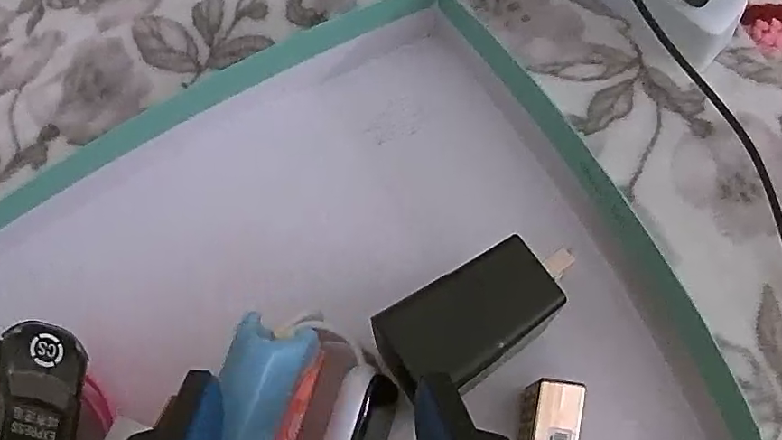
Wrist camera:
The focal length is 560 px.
**Question:** Would moving the gripper rightward in the image take it from the gold lighter toward the car?
**Answer:** no

**Question:** Sweeping your eyes across this photo in one direction, from which side, left or right, should you start so that the black charger is seen before the car?
**Answer:** right

**Question:** Would the centre of the photo get closer to the gold lighter if the gold lighter were nudged slightly leftward?
**Answer:** yes

